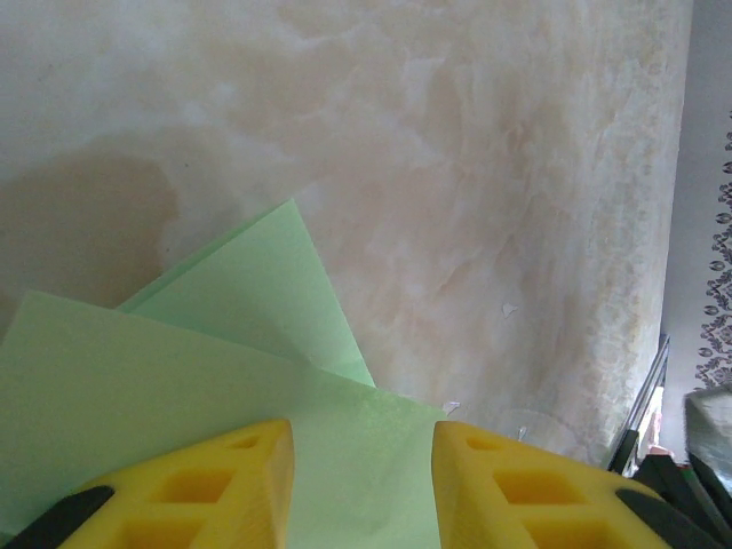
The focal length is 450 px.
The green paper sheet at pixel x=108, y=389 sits 5.0 centimetres from the gripper's fingertips.
